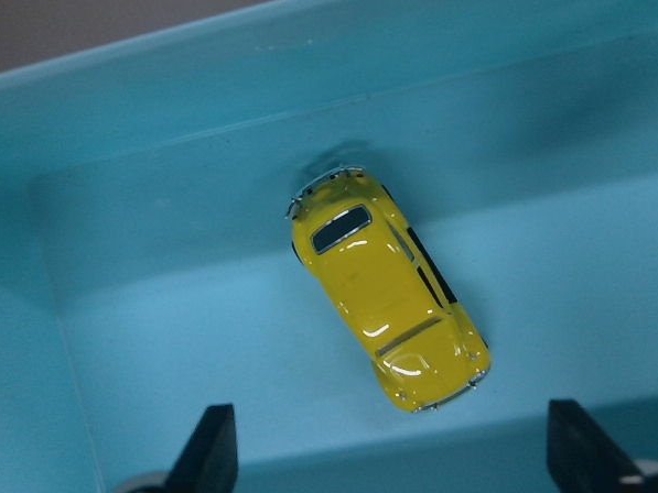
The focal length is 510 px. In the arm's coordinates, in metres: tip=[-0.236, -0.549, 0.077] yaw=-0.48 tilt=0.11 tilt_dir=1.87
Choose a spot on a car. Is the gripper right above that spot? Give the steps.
Car: pixel (354, 240)
Spot straight below the gripper: (389, 367)
Offset right in the image ≈ -0.012 m
Offset up in the image ≈ 0.052 m
Image right, in the arm's axes = (cos(yaw), sin(yaw)) = (cos(-0.48), sin(-0.48)) = (0.887, -0.462)
Image up, in the arm's axes = (-sin(yaw), cos(yaw)) = (0.462, 0.887)
Move = offset right · image right + offset up · image up = -0.012 · (0.887, -0.462) + 0.052 · (0.462, 0.887) = (0.013, 0.052) m
Goal = tip + move = (-0.236, -0.549) + (0.013, 0.052) = (-0.223, -0.497) m
Distance to move = √(0.013² + 0.052²) = 0.054 m
Lined up (within 0.02 m)? 0.054 ≥ 0.02, so no
